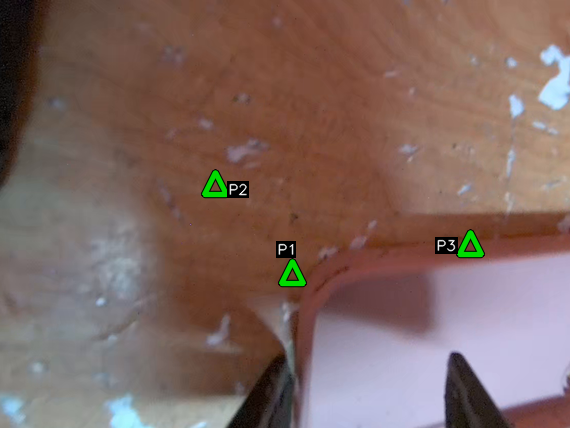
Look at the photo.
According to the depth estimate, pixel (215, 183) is 0.080 m from the camera.
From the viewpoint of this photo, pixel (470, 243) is 0.094 m away.
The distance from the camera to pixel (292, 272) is 0.091 m.
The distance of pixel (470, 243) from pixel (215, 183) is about 0.072 m.
